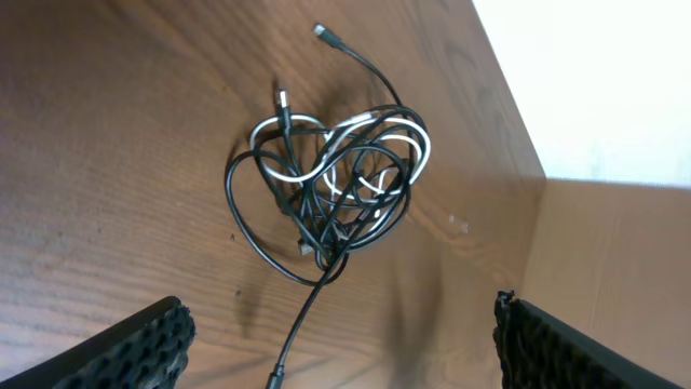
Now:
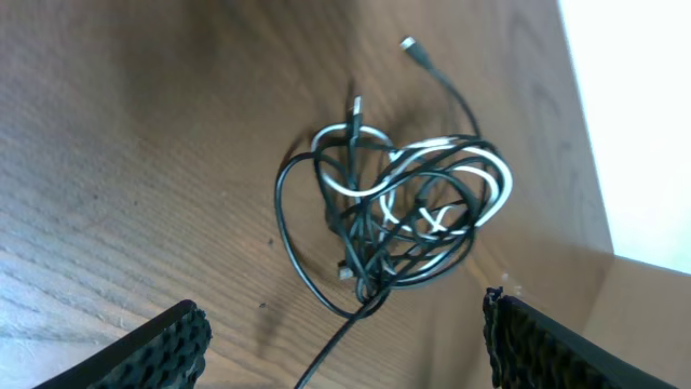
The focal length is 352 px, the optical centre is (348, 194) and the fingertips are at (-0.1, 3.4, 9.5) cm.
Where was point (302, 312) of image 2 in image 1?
[276, 291]
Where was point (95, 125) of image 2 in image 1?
[42, 169]
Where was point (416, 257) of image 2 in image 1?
[363, 221]
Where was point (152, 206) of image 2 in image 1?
[115, 230]
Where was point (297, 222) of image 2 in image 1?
[253, 213]
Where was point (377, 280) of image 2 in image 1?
[333, 248]
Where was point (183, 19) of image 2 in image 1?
[97, 52]
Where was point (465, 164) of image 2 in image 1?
[390, 133]
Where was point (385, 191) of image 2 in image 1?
[326, 170]
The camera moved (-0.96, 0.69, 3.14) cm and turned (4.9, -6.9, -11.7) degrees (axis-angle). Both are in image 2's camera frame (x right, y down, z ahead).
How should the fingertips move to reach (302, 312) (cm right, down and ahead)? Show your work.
Same point in image 1: (276, 291)
Lens distortion: small
Corrected for the turn = (276, 291) rotated by (-4.9, 6.9, 11.7) degrees = (297, 309)
Shift in x = 297 - 302 = -5 px, too small to triangulate
Depth ≈ 27.6 cm
Right of the camera = (x - centre x) * depth / focal length = (302 - 348) * 27.6 / 352 = -3.6 cm
Down from the camera = (y - centre y) * depth / focal length = (312 - 194) * 27.6 / 352 = 9.3 cm
Offset = (right, down, depth) - fingertips = (-3.6, 9.3, 27.6) - (-0.1, 3.4, 9.5) = (-3.5, 5.9, 18.1) cm
If I closed now, would that point be between the fingertips? no
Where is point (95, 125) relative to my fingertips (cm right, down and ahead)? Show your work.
Same point in image 1: (42, 169)
Lens distortion: small
Corrected for the turn = (42, 169) rotated by (-4.9, 6.9, 11.7) degrees = (119, 148)
Shift in x = 119 - 95 = 24 px
Pixels from centre = 119 - 348 = -229 px
Depth = (focal length * move right - pixels from centre * move ahead) / shift = (352 * (-0.96) - (-229) * 3.14) / 24 = (-337.92 - (-719.06)) / 24 = 381.14 / 24 = 15.9 cm
Right of the camera ≈ -11.6 cm
Down from the camera ≈ -3.2 cm
Offset = (right, down, depth) - fingertips = (-11.6, -3.2, 15.9) - (-0.1, 3.4, 9.5) = (-11.5, -6.6, 6.4) cm
If I closed now, would that point be between the fingertips? no
